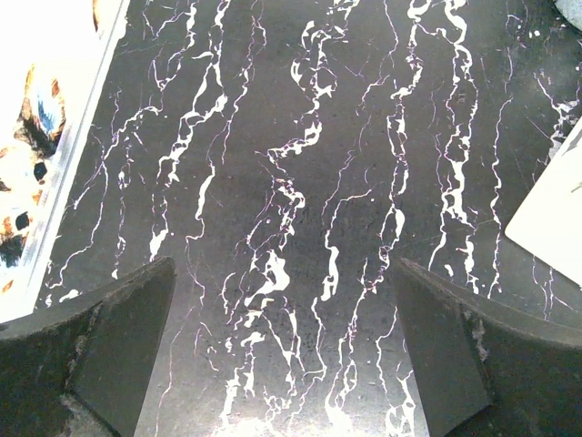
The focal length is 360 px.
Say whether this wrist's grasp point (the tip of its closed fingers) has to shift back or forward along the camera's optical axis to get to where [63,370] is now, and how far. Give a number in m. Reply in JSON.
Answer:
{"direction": "back", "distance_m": 0.073}

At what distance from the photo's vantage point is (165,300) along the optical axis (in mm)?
140

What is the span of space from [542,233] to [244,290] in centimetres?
27.9

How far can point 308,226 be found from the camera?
0.35 m

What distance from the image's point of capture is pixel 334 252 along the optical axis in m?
0.35

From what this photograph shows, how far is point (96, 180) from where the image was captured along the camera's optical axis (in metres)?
0.38

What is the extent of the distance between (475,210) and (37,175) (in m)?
0.49

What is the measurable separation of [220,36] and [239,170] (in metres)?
0.16

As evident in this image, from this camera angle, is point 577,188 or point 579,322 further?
point 579,322

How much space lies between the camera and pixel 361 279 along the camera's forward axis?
0.34m

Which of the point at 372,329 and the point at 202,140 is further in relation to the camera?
the point at 202,140

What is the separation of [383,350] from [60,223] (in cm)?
35.2

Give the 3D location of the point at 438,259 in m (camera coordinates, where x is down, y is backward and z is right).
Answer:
(0.035, -0.339, 0.147)

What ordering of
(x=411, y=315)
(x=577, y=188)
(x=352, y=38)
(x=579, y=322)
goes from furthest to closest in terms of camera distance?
(x=352, y=38), (x=579, y=322), (x=577, y=188), (x=411, y=315)

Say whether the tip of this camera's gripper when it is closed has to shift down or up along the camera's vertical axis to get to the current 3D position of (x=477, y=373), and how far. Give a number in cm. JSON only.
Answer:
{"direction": "down", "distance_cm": 1.7}

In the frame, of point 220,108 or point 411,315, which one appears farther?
point 220,108

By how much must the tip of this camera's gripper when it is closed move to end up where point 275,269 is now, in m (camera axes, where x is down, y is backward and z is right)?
(0.028, -0.199, -0.007)

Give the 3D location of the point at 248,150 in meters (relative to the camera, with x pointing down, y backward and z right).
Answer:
(-0.075, -0.375, -0.037)

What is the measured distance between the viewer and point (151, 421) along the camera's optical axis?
0.33 metres

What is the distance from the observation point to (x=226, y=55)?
0.40 m

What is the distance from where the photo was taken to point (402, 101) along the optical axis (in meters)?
0.37

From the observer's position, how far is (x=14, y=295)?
409 millimetres

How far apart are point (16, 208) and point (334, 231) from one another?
35.7 cm

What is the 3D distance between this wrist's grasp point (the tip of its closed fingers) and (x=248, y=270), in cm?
20.6

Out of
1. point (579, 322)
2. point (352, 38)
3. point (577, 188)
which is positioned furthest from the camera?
point (352, 38)

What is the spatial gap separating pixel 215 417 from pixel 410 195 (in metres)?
0.28

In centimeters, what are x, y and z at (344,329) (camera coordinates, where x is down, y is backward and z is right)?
(10.0, -33.3, 5.6)
